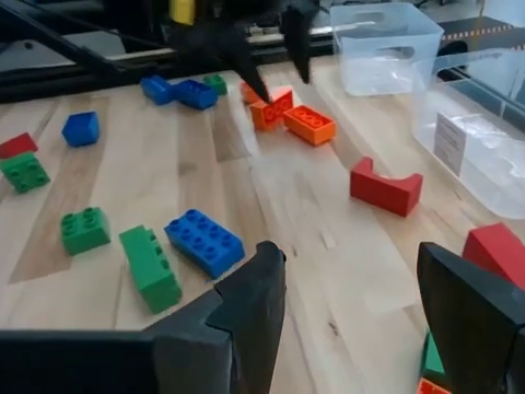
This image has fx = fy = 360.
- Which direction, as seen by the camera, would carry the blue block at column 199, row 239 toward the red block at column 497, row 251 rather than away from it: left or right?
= right
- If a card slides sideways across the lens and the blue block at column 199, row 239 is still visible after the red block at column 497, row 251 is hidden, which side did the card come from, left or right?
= right
